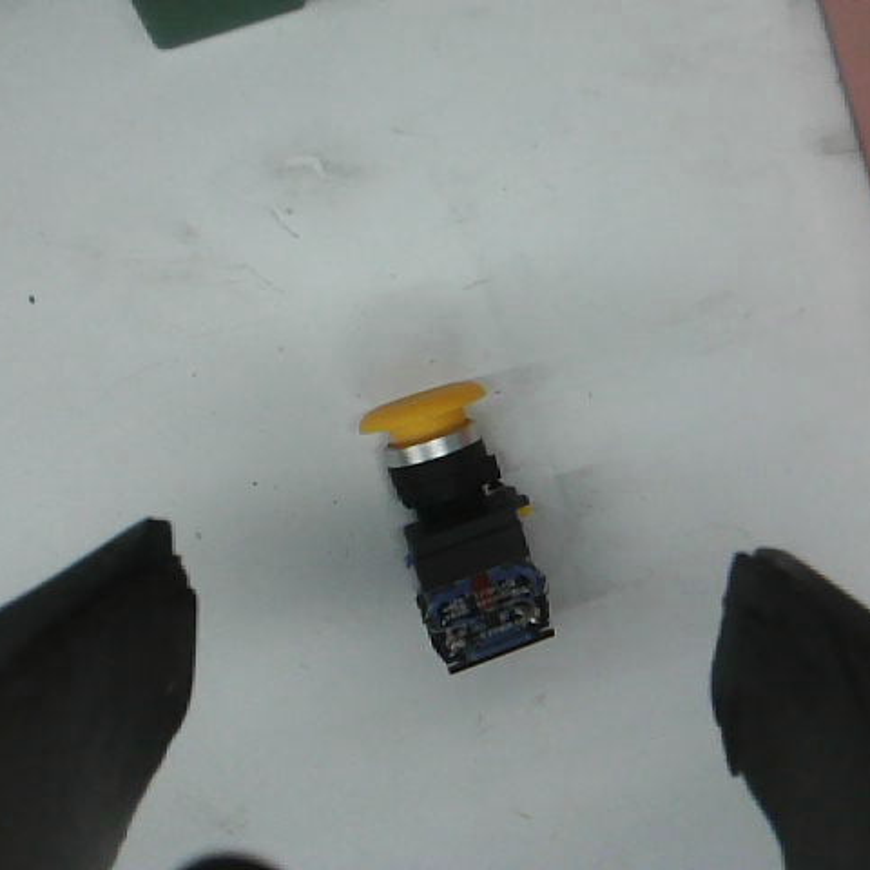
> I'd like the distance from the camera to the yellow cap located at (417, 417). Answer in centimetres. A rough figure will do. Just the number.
25
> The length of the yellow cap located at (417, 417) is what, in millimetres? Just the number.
31
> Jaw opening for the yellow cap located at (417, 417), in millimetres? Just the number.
14
